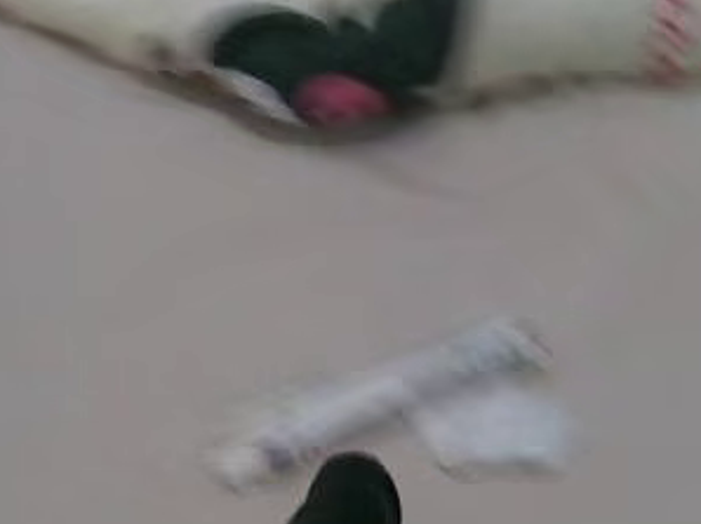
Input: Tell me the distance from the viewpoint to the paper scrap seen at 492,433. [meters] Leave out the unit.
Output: 0.397
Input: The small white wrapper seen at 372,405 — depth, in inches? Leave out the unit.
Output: 16.0
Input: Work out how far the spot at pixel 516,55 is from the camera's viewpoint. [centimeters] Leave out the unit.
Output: 50.4
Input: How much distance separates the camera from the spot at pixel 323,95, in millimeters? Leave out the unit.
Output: 503
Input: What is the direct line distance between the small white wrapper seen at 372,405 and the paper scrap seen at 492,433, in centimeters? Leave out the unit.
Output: 5.3
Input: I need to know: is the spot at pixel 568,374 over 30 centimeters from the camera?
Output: yes
